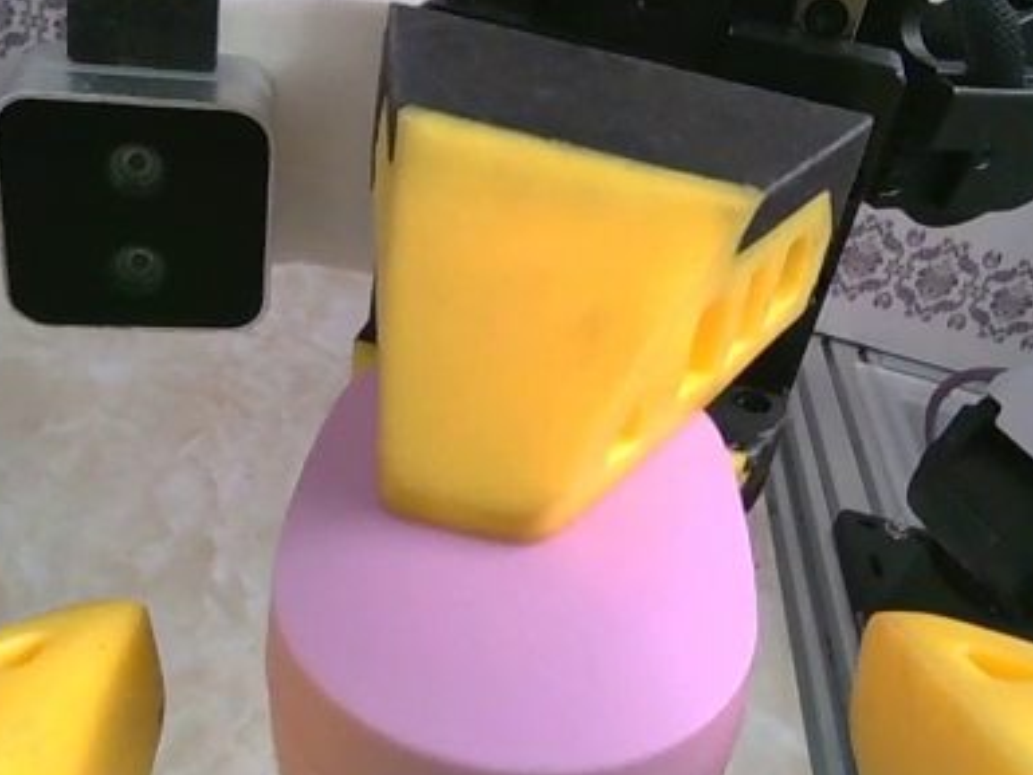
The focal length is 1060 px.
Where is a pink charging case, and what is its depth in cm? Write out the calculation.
Pixel: (508, 722)
Edge pixels: (270, 628), (746, 689)
Size in the image = √((746 - 270)² + (689 - 628)²) = 480 px
Physical size ≈ 3.7 cm
Depth = focal length · physical size / size in the image = 1060 · 3.7 / 480 = 8.2 cm
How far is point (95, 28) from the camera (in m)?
0.156
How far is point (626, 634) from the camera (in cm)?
8.3
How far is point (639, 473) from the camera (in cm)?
9.7
